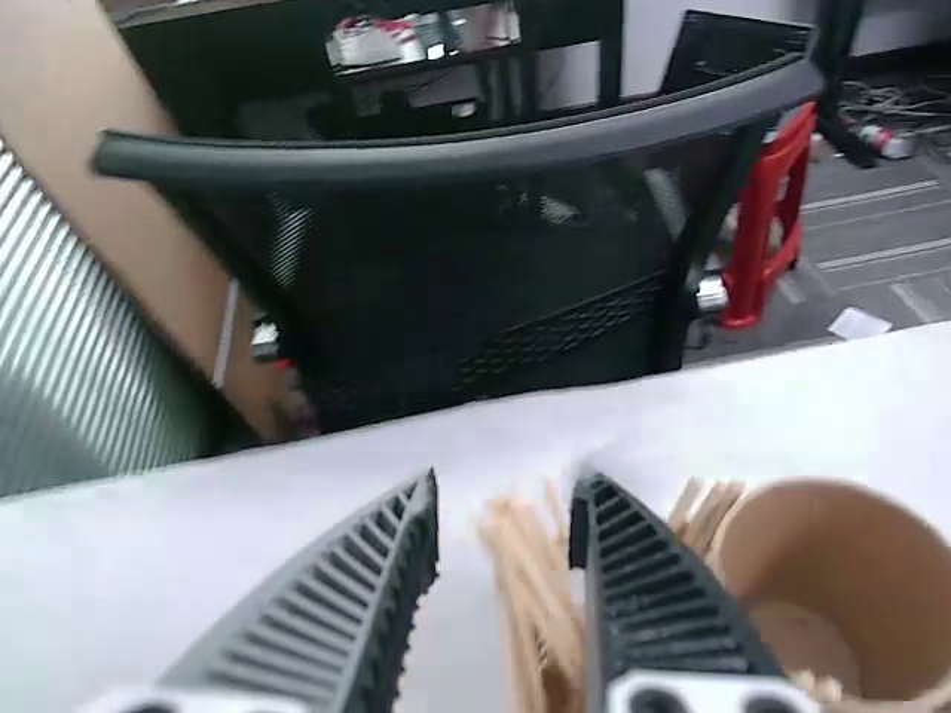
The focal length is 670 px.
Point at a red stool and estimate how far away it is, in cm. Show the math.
Position in the image: (751, 274)
Edge pixels: (748, 325), (792, 121)
Size in pixels = √((792 − 748)² + (325 − 121)²) = 209 px
Real size ≈ 42.6 cm
Distance = focal length × real size ÷ size in pixels = 670 × 42.6 ÷ 209 = 136.6 cm
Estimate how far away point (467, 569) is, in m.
0.401
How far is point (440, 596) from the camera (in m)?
0.392
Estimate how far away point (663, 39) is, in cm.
201.6
